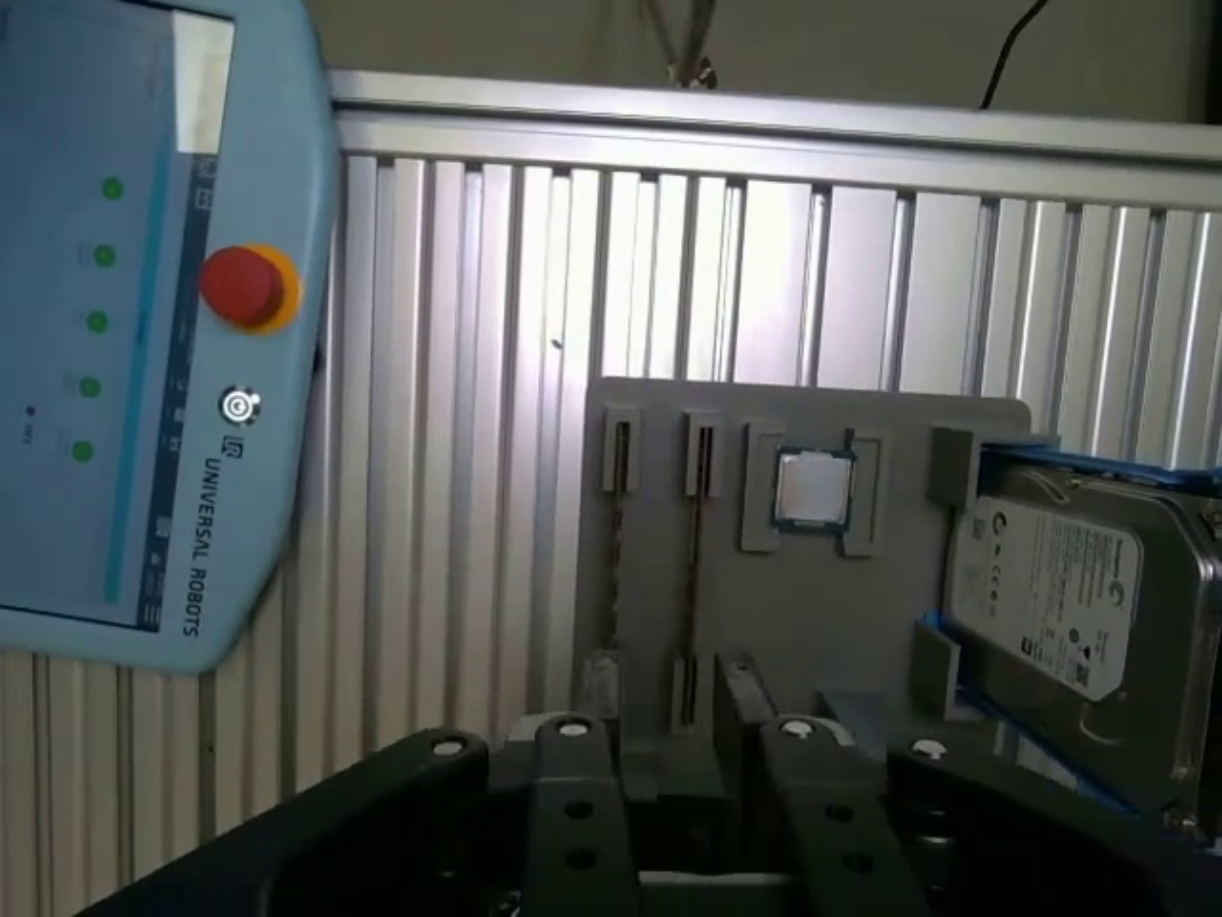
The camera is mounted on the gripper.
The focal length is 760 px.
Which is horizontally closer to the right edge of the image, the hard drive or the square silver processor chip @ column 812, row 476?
The hard drive
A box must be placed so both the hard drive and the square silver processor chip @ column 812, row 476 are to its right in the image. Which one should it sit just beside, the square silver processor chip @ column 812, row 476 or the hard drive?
The square silver processor chip
